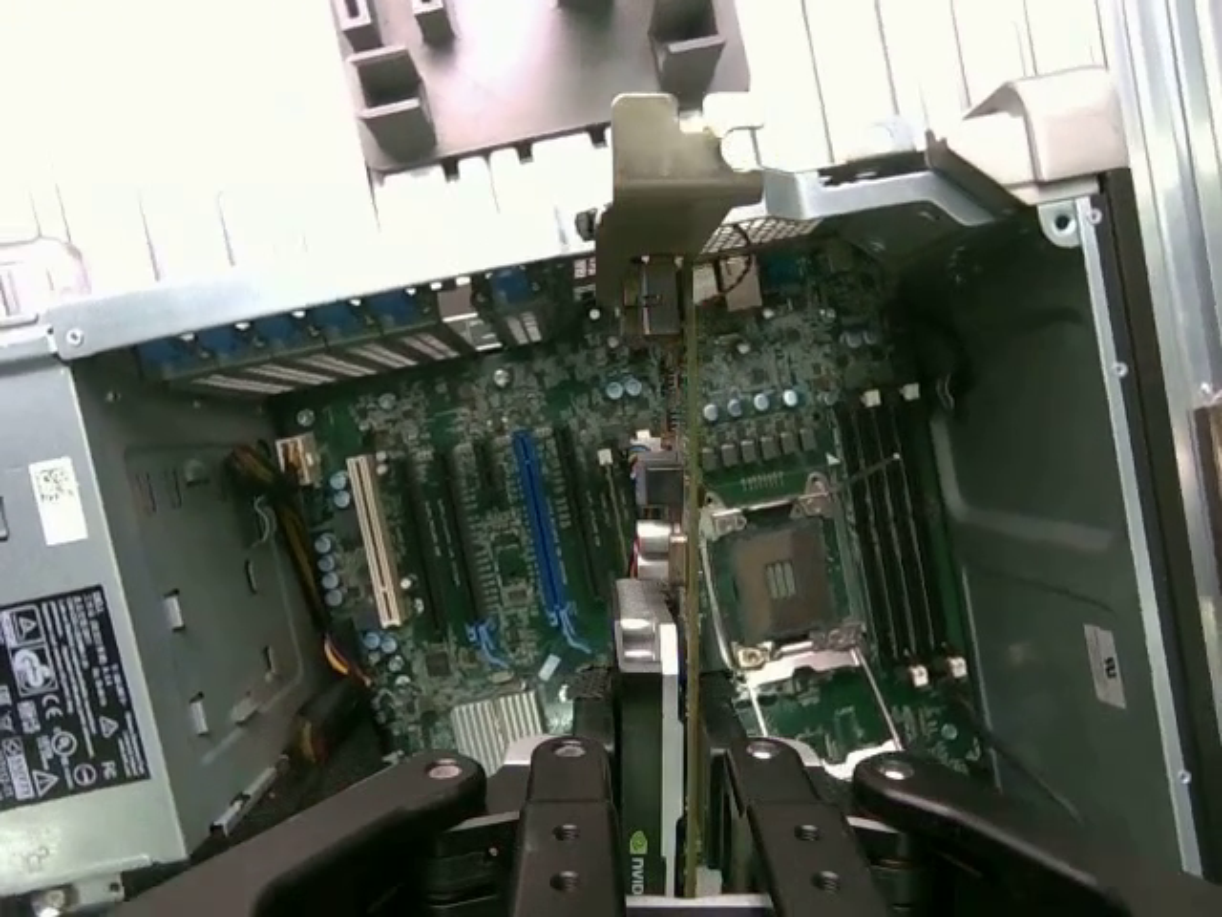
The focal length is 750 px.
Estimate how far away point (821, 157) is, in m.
0.40
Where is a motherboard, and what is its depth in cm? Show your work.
Pixel: (472, 482)
Opposite edges: (340, 622), (937, 495)
Size in the image = sqrt((937 - 340)^2 + (622 - 495)^2) = 610 px
Physical size: about 31.4 cm
Distance = focal length * physical size / size in the image = 750 * 31.4 / 610 = 38.6 cm
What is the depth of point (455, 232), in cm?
23.0
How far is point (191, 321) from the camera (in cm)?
22.8
